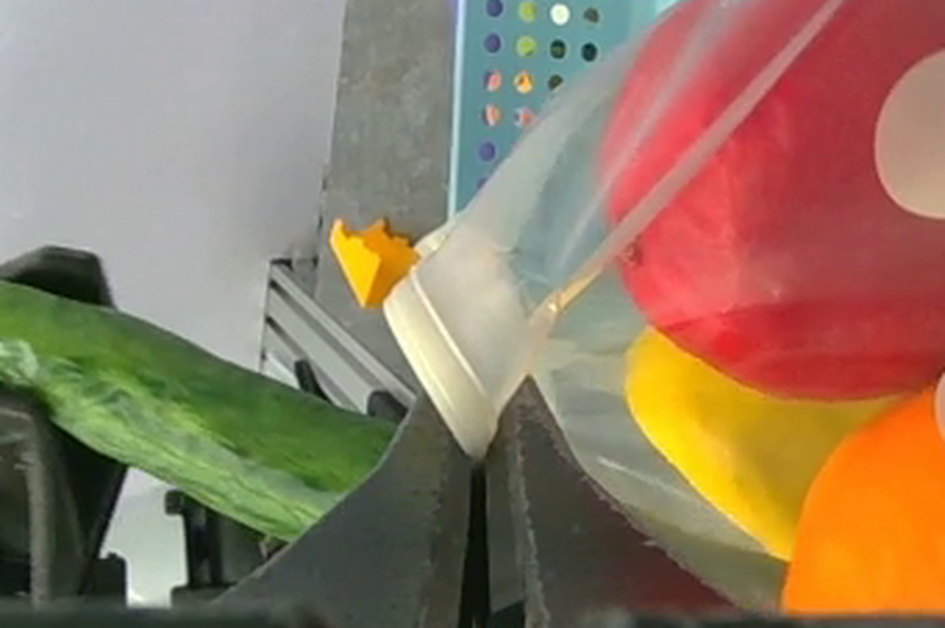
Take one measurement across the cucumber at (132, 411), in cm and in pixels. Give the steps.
True size ≈ 2.6 cm
Endpoints: (114, 456), (165, 333)
Size in pixels = √((165 - 114)² + (456 - 333)²) = 133 px
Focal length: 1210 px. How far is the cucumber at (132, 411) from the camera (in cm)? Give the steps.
Distance from the camera = focal length · true size / size in pixels = 1210 · 2.6 / 133 = 23.7 cm
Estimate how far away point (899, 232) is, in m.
0.159
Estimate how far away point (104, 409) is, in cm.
23.4
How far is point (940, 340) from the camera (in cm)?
15.9
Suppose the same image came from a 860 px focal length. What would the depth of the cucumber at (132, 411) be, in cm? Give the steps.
Distance from the camera = focal length · true size / size in pixels = 860 · 2.6 / 133 = 16.8 cm
